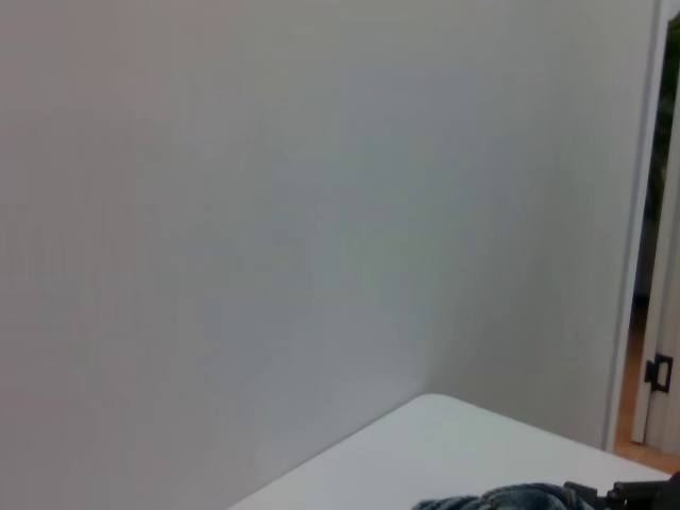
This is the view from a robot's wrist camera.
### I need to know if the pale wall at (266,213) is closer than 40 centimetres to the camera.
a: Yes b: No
b

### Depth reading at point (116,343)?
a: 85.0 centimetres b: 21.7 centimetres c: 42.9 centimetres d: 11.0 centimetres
c

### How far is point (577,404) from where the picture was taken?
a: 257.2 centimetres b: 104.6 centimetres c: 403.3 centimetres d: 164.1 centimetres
b

